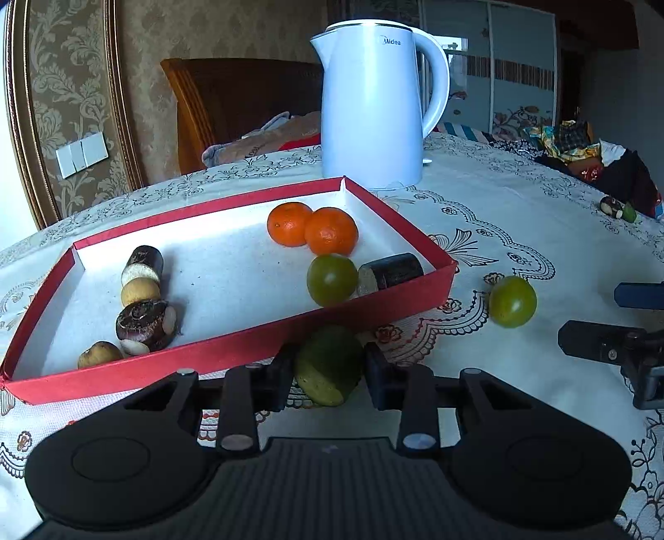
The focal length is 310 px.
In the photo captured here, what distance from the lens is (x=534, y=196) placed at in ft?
1.24

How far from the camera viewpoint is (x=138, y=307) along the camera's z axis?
18.0cm

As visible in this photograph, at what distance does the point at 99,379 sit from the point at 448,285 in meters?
0.23

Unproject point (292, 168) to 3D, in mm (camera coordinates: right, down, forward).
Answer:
(-61, -182, 497)

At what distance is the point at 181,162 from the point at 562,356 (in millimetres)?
1281

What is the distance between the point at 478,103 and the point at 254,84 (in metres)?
2.71

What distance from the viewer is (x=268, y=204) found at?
31.7cm

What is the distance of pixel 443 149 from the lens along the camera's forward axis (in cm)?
59.9

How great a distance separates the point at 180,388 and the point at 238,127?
1.37 m

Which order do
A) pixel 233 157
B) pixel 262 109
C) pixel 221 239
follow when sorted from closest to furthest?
pixel 221 239, pixel 233 157, pixel 262 109

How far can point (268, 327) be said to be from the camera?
0.16 m

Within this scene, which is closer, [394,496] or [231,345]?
[394,496]

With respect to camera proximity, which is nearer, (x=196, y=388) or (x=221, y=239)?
(x=196, y=388)

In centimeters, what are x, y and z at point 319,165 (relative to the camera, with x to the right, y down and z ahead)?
(-1.6, -18.7, 50.1)

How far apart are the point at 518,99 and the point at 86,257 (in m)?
3.78

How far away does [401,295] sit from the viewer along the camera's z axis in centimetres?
18.1

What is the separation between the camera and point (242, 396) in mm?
79

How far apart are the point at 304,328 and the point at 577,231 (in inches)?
14.10

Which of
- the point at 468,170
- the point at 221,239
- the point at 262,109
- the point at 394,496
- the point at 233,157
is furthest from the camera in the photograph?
the point at 262,109

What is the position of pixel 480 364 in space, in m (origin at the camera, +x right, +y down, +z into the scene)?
(0.089, 0.052, 0.163)

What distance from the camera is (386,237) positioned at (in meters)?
0.27

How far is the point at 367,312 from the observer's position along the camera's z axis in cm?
17.7

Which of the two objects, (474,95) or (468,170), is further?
(474,95)
